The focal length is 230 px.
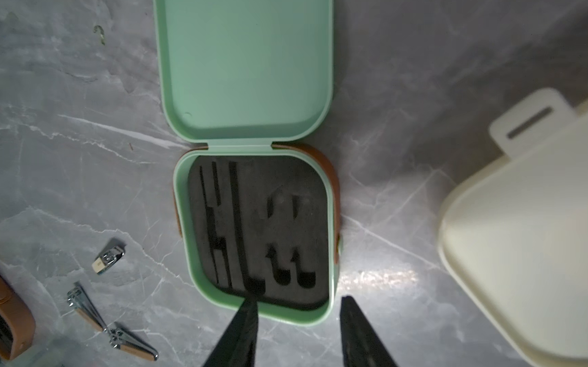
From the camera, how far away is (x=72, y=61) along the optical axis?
178 millimetres

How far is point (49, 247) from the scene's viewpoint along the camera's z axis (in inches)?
10.03

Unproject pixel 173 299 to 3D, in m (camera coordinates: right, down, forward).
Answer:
(-0.113, 0.101, 0.212)

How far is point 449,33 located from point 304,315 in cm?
16.6

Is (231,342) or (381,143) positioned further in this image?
(381,143)

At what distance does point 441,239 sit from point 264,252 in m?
0.101

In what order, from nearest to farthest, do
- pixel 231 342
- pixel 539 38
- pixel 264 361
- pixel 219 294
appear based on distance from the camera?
pixel 231 342, pixel 539 38, pixel 219 294, pixel 264 361

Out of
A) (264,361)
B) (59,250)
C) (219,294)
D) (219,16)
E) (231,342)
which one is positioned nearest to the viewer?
(231,342)

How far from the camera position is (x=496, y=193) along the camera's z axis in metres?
0.093

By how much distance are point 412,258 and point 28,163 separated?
363 millimetres

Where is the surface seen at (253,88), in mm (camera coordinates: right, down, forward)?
(-25, -55, 140)

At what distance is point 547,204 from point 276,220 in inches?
4.79

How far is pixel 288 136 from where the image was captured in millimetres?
141

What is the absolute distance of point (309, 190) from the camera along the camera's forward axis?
5.20 inches

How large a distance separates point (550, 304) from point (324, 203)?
0.108 meters

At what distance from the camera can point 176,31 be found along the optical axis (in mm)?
145

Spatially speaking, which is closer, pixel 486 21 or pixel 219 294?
pixel 486 21

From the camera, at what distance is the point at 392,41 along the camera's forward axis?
115 millimetres

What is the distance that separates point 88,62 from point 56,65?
0.039 m

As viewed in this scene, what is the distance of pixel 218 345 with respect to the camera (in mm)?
74

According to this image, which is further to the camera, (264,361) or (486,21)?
(264,361)

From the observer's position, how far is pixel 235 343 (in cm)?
7.5

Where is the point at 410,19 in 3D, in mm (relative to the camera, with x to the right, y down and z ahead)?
(55, -73, 111)
